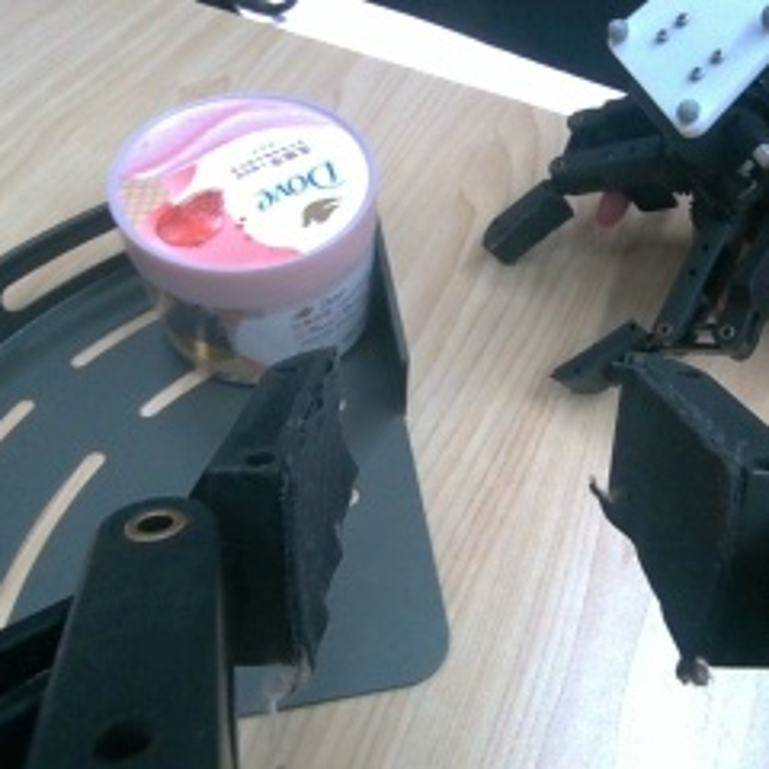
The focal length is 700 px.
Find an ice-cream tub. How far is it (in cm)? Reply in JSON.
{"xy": [245, 181], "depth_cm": 25.0}
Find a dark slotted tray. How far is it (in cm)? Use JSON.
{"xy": [36, 440], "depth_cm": 26.8}
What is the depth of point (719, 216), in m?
0.258
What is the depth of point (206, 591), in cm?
6.1
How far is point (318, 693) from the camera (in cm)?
22.3
